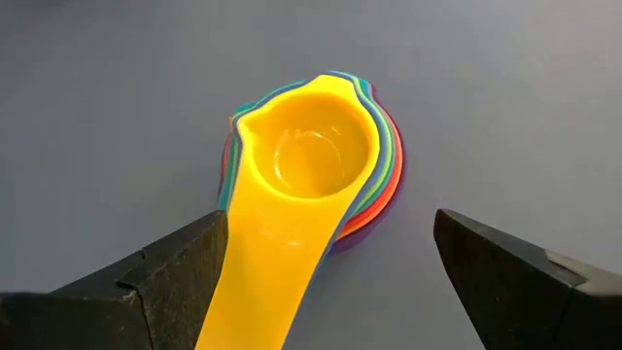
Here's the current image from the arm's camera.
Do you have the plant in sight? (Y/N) N
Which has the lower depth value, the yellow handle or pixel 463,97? the yellow handle
